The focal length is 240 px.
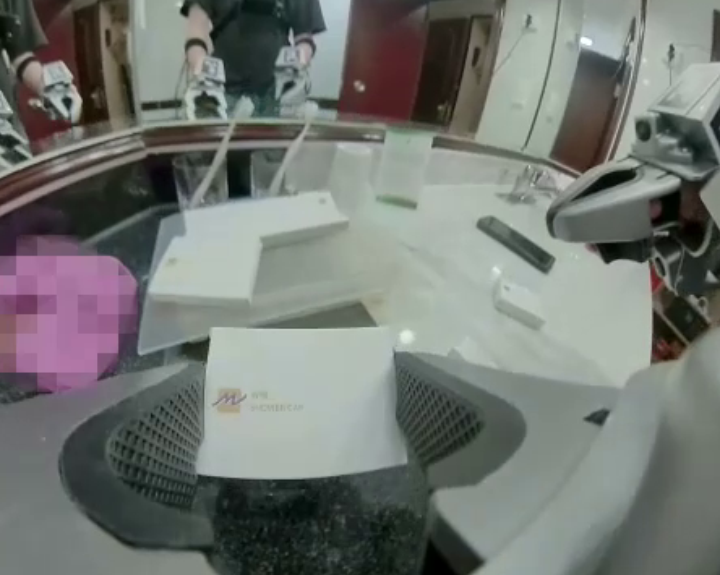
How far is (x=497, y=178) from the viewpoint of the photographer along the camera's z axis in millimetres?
770

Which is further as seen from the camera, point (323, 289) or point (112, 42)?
point (112, 42)

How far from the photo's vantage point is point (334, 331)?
10.9 cm

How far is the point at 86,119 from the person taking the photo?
932 mm

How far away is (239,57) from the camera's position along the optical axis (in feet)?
1.857

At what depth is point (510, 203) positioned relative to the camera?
27.30 inches

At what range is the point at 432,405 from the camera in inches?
3.28

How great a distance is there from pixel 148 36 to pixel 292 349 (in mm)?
1827

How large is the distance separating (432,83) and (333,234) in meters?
2.408

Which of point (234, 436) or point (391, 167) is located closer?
point (234, 436)

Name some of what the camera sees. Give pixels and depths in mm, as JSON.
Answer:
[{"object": "flat white square paper packet", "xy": [302, 400], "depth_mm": 94}]

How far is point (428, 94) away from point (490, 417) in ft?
8.466

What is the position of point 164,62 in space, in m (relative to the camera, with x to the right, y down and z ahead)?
(-1.073, -1.290, 0.733)

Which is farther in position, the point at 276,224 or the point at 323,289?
the point at 276,224

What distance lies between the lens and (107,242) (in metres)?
0.217

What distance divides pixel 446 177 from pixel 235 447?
70.8cm

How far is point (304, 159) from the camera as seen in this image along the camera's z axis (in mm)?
381

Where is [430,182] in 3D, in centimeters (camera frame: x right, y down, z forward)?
(19.1, -26.3, 60.1)
